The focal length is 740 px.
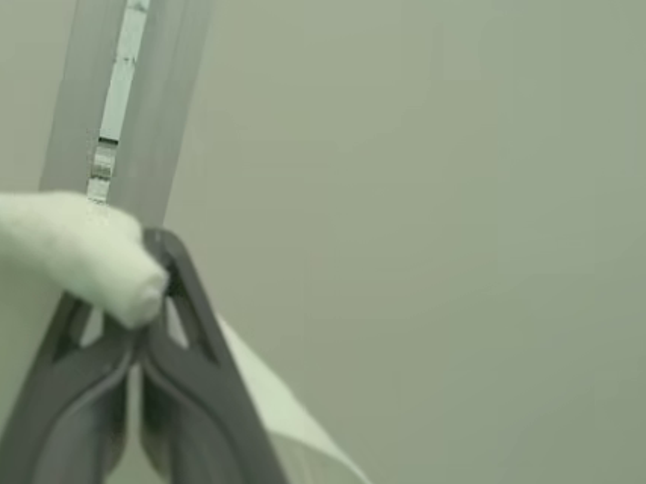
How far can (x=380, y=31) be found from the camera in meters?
0.568

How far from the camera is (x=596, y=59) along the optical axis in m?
0.694

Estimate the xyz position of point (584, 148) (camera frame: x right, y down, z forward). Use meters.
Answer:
(0.216, -0.080, 0.708)

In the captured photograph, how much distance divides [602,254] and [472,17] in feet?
0.855

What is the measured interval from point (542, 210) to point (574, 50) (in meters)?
0.135

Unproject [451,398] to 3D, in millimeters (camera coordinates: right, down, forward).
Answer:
(101, 129, 663)

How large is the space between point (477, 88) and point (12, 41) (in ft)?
1.215

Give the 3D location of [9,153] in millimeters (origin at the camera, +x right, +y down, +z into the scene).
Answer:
(-187, -54, 421)

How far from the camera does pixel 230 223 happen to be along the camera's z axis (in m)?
0.519

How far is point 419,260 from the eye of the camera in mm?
626

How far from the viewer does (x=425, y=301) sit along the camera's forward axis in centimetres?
63.5

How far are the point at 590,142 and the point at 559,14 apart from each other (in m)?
0.117

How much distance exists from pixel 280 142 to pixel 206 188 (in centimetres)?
6.6

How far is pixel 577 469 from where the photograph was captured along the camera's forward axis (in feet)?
2.501

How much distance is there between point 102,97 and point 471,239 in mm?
336

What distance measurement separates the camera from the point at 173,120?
1.573ft

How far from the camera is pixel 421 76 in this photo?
1.959 ft

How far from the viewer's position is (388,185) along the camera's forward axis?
1.958 feet
